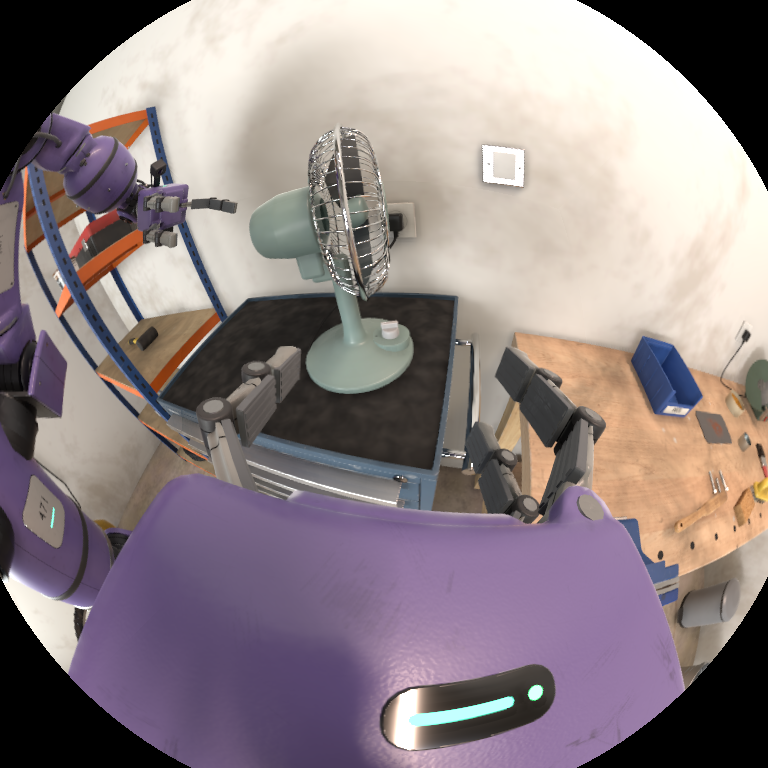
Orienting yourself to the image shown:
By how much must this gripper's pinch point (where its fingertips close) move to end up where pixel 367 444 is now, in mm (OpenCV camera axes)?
(-30, 85, 217)

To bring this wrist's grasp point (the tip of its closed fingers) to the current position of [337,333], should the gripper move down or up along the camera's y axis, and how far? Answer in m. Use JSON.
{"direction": "up", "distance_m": 0.103}

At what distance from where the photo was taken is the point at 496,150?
316mm

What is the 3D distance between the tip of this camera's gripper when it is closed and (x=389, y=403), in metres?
0.26

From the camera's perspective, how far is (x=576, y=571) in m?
0.02

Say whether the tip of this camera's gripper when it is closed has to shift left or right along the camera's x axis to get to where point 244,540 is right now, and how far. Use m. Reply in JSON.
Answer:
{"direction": "left", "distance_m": 0.022}

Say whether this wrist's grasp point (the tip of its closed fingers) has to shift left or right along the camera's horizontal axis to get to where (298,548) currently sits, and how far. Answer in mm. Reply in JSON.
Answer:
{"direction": "left", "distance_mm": 16}

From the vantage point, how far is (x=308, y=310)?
65.2 centimetres

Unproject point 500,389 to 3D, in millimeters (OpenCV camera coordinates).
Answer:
(384, 18, 796)

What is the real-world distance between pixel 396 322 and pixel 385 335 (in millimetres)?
31

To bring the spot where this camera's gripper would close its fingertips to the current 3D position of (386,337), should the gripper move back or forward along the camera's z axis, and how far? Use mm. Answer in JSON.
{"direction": "forward", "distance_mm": 314}

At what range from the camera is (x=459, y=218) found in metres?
0.46

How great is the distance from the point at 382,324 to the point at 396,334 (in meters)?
0.03

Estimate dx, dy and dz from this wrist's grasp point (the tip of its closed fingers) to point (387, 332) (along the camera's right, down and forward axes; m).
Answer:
(0.000, -0.093, 0.306)

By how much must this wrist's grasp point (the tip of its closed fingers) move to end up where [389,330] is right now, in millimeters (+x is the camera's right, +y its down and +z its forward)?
(3, -97, 308)

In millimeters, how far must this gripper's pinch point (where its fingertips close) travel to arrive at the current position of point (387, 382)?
285

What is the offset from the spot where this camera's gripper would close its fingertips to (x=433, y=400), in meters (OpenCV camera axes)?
(0.071, 0.024, 0.256)

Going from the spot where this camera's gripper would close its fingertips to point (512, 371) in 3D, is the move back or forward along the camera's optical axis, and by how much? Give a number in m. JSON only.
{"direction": "back", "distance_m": 0.021}

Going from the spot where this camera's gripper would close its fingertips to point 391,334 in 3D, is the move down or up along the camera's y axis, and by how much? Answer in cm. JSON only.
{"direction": "up", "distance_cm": 9.0}

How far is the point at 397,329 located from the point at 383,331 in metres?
0.03
